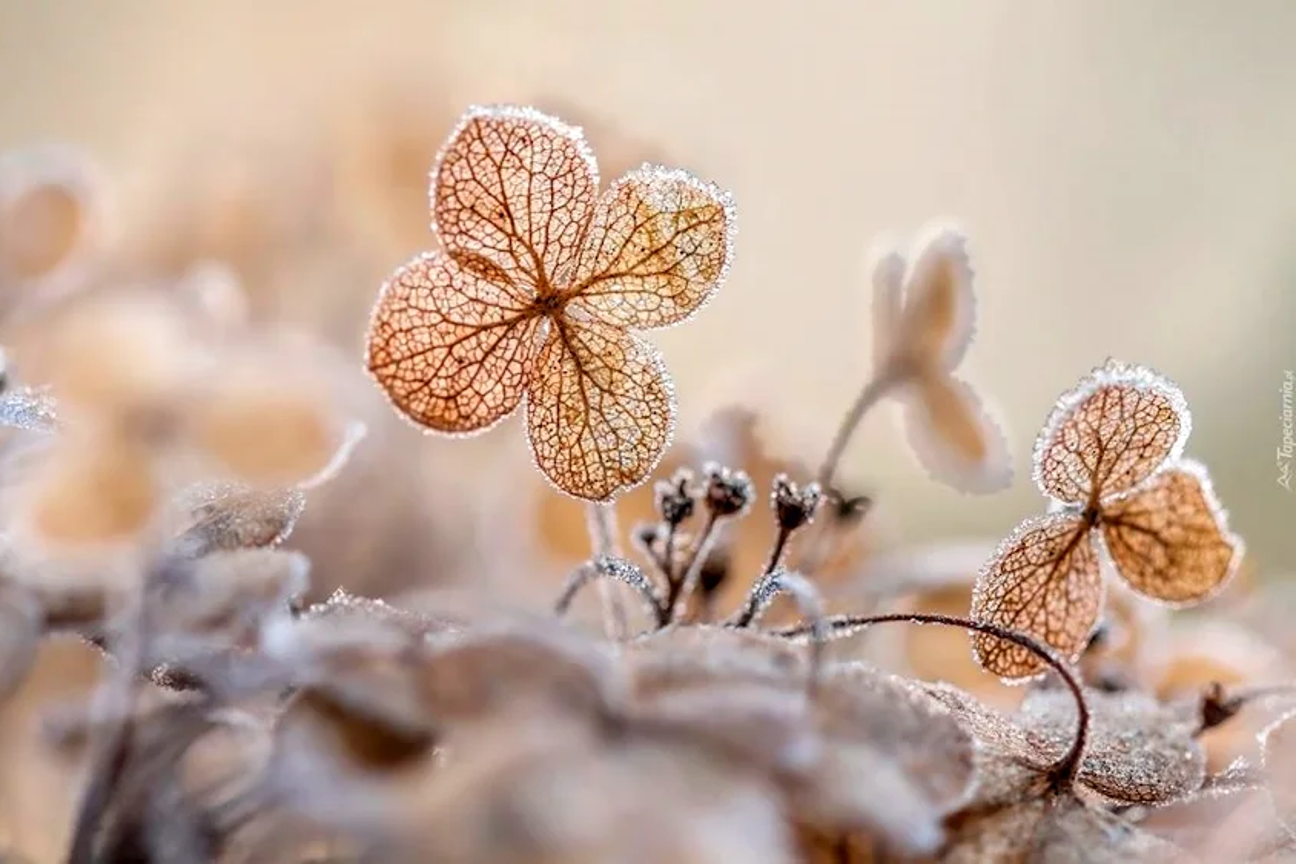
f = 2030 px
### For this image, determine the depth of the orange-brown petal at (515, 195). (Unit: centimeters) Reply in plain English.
Around 13.5 cm.

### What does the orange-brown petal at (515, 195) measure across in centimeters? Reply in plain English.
I'd estimate 1.1 cm.

